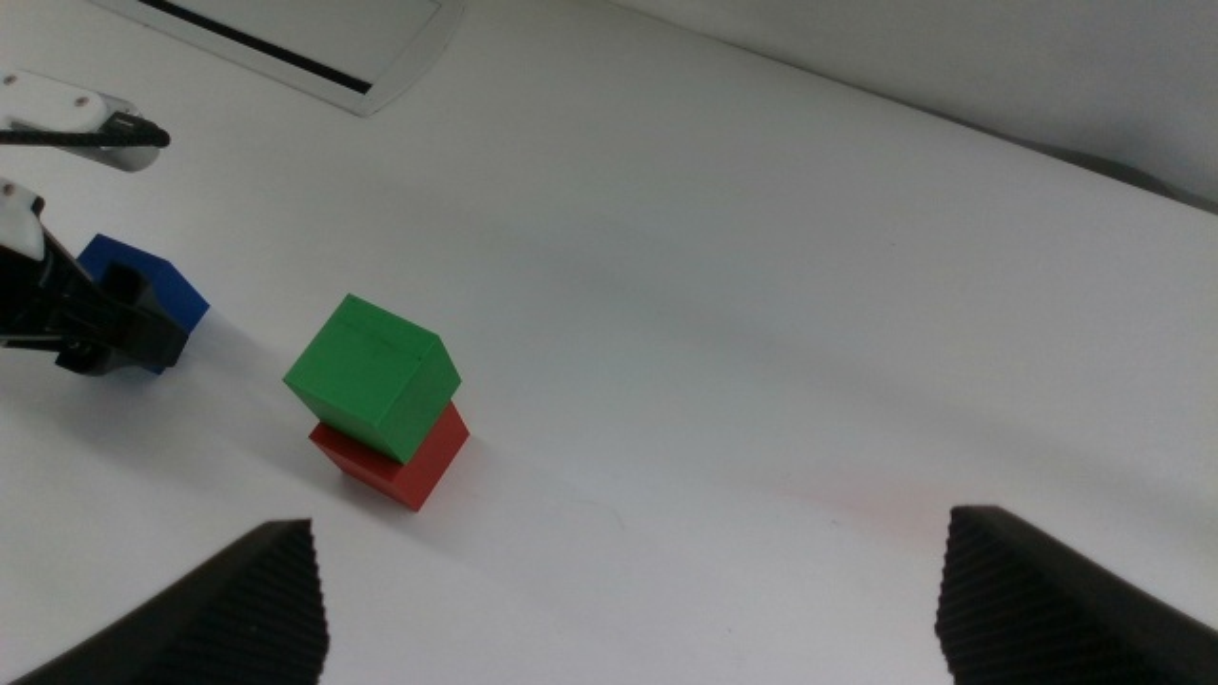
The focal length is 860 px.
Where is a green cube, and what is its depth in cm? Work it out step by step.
Pixel: (373, 379)
Edge pixels: (316, 336), (437, 416)
Size in the image = √((437 − 316)² + (416 − 336)²) = 145 px
Physical size ≈ 6.8 cm
Distance = focal length × physical size / size in the image = 860 × 6.8 / 145 = 40.3 cm
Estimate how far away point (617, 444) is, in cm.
46.7
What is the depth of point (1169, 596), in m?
0.42
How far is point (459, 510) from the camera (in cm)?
45.3
